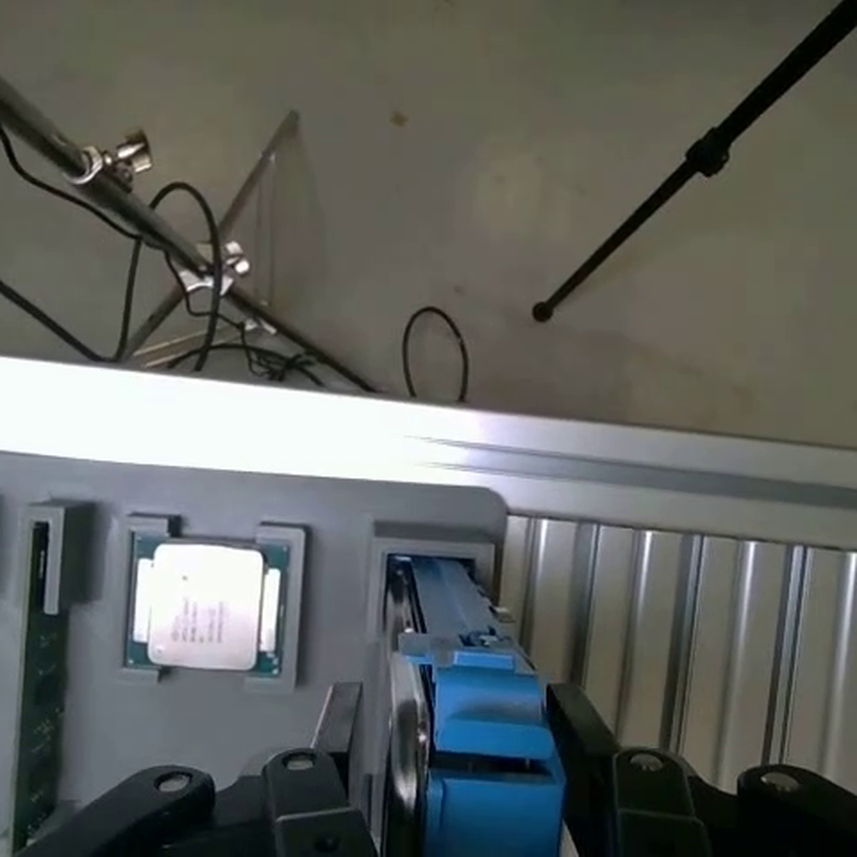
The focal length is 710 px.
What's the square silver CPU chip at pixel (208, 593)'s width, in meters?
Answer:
Around 0.038 m, I'd say.
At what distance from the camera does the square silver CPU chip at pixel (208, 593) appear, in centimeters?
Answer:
Roughly 23.9 cm.
